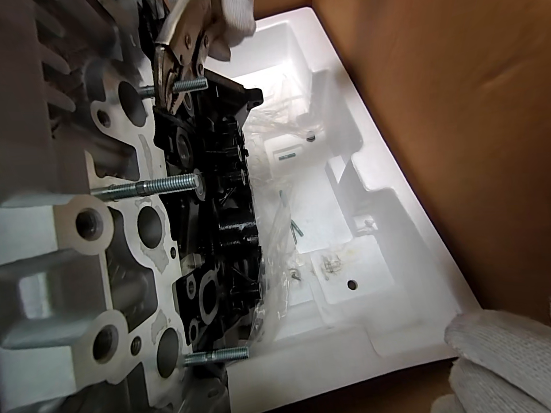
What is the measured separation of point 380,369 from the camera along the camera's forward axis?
289 mm

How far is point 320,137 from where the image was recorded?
0.604m

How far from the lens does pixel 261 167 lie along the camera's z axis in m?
0.570

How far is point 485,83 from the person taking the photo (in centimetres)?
23.2

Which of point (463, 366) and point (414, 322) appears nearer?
point (463, 366)

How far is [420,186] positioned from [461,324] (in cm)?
29.6

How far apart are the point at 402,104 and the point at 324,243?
0.299 m

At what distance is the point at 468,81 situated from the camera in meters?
0.248

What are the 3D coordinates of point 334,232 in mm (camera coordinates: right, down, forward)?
(132, 58, 532)

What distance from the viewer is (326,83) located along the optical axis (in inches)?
20.12

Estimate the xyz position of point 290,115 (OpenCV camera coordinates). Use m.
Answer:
(0.036, -0.225, 0.585)

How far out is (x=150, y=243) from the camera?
0.151 metres

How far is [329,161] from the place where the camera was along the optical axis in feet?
1.815

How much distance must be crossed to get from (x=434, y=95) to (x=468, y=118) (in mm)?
56

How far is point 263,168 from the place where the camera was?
1.867 feet

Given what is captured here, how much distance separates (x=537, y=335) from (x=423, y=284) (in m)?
0.356

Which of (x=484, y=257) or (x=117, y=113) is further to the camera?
(x=484, y=257)

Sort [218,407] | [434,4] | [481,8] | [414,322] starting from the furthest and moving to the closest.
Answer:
[414,322] → [434,4] → [481,8] → [218,407]

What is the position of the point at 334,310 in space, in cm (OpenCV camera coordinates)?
(10.8, 19.2, 43.6)

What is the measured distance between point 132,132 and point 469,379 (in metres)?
0.201

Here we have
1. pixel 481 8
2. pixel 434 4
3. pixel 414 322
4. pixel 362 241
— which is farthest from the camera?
pixel 362 241

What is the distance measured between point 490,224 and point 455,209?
0.154 ft

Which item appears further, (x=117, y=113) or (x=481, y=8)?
(x=481, y=8)
